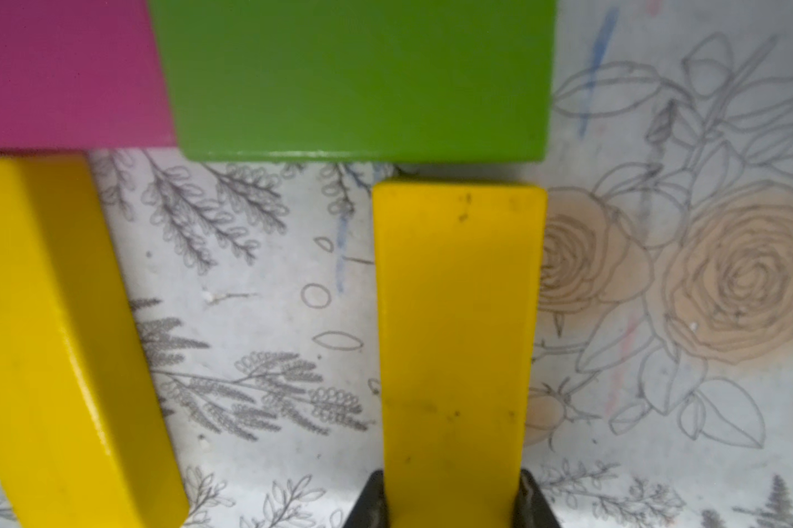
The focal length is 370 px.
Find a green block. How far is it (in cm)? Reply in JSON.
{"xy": [335, 52], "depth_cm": 5.8}
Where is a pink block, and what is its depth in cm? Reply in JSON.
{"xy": [42, 73], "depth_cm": 5.8}
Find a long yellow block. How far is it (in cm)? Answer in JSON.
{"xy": [28, 320], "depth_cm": 7.3}
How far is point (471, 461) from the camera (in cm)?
7.9
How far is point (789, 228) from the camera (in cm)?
7.8
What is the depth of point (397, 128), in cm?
6.1
